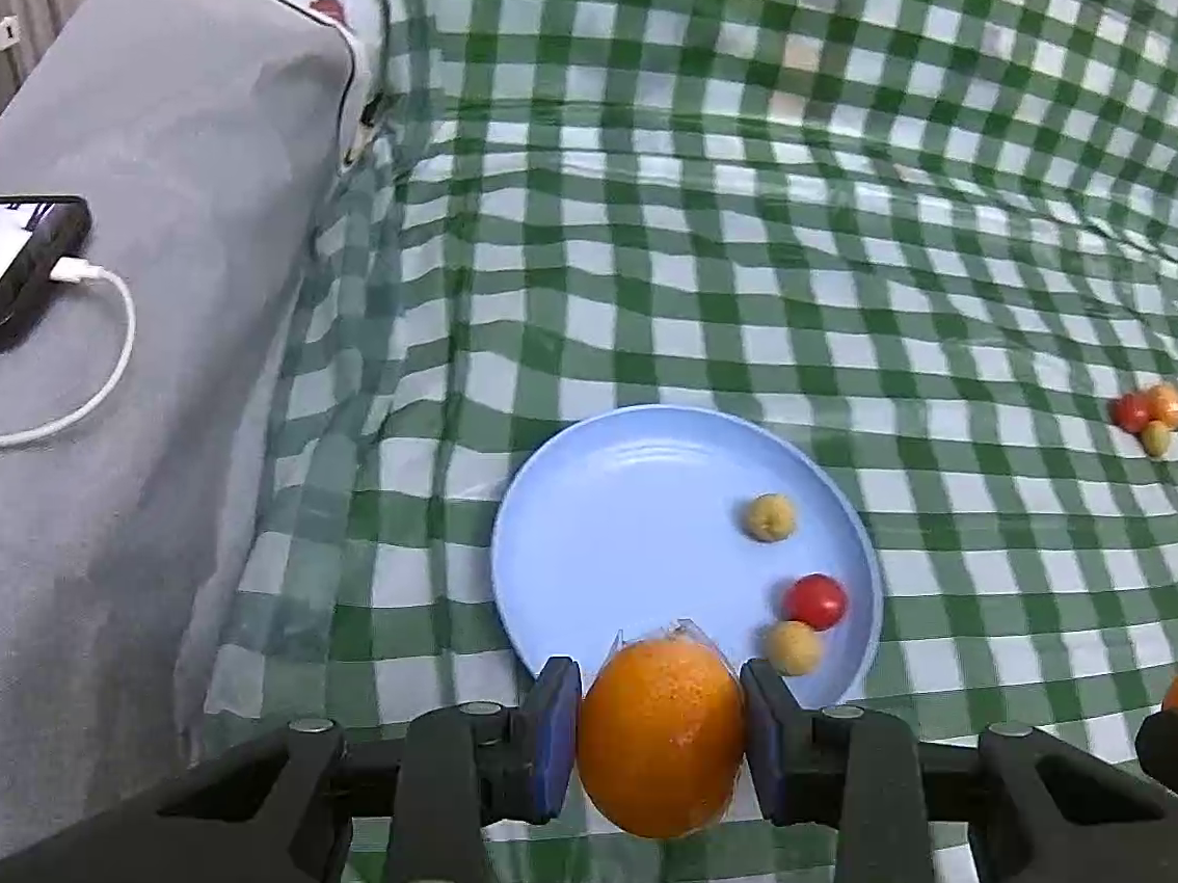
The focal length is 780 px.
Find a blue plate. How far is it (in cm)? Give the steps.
Position in the image: (619, 529)
Opposite edges: (493, 531), (878, 570)
Apparent span = sqrt((878 - 493)**2 + (570 - 531)**2) = 387 px
True span ~ 19.8 cm
Distance from the camera = focal length * true span / apparent span = 780 * 19.8 / 387 = 39.9 cm
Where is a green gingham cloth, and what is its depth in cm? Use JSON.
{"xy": [902, 130], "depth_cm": 64.8}
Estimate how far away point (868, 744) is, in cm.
9.3
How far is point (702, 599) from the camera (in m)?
0.390
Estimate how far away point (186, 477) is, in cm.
29.7
